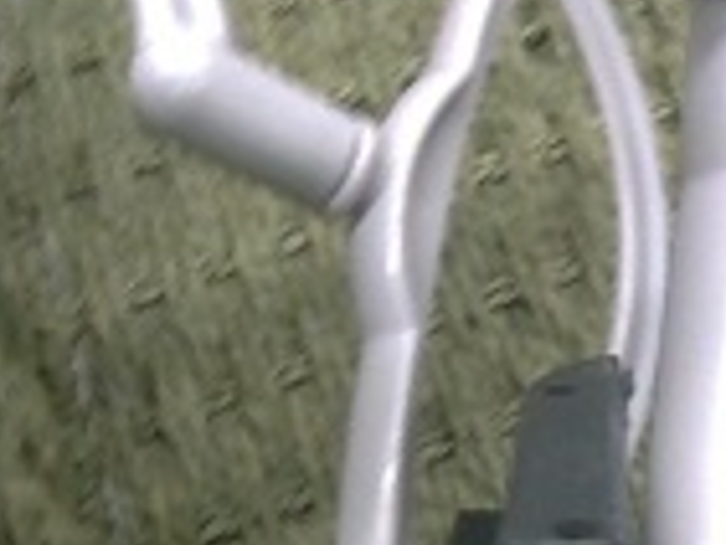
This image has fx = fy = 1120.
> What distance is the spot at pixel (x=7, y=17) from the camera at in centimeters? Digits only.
25.7
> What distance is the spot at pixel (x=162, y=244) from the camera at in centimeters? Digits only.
22.8
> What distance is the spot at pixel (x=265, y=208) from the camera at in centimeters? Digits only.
22.9
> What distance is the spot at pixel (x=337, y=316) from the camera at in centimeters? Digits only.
21.6
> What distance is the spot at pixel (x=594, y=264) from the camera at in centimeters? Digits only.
21.2
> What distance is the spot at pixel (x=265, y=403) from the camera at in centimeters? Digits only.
21.1
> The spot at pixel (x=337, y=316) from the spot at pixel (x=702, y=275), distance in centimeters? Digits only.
12.8
